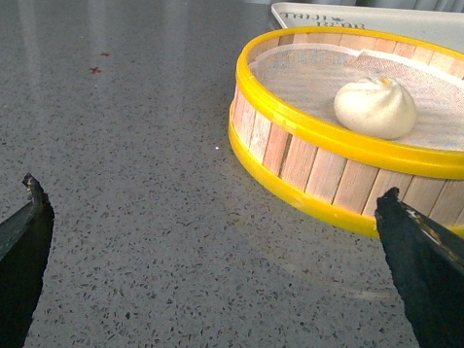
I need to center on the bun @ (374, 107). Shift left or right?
Right

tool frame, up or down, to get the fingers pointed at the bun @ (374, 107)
Down

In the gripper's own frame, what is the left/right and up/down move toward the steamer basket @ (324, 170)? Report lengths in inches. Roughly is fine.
Right by 3 in, then down by 3 in

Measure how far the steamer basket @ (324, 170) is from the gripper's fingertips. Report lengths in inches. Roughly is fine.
Around 6 in

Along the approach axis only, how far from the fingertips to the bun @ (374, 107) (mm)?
Around 171 mm

